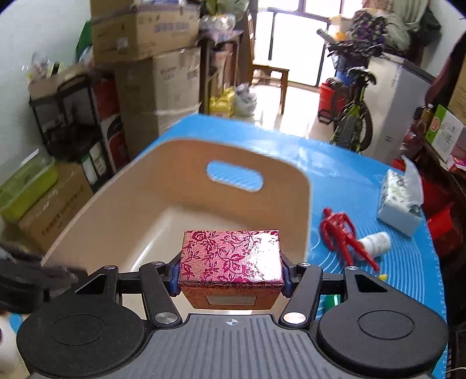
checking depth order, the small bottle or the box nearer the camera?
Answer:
The box is nearer.
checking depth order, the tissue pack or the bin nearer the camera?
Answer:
The bin is nearer.
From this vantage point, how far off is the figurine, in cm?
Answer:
29.9 cm, roughly.
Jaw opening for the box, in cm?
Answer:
I'd estimate 5.0 cm.
